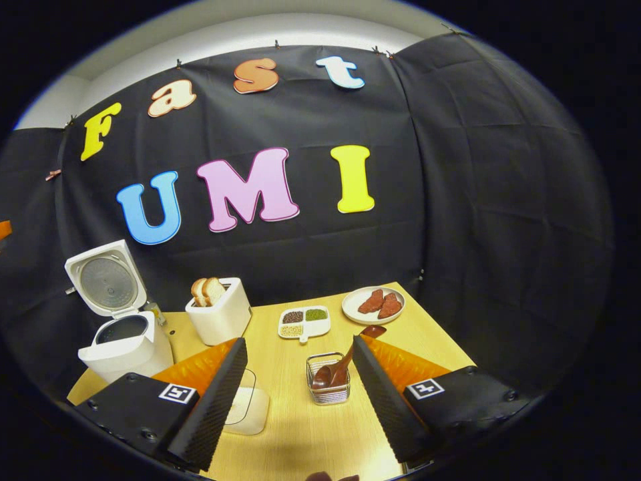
Q1. Where along the depth axis is the surface at (297, 166), counting from the camera (centimeters)? Tell me briefly.
A1. 74.6 cm or so.

Q2. Where along the depth axis is the surface at (473, 303), counting from the camera (centimeters)? Tell me briefly.
A2. 69.9 cm or so.

Q3. Where along the depth axis is the surface at (184, 144), counting from the camera (centimeters)? Tell me briefly.
A3. 63.4 cm or so.

Q4. Where along the depth axis is the surface at (441, 174), counting from the camera (centimeters)? Tell me briefly.
A4. 75.8 cm or so.

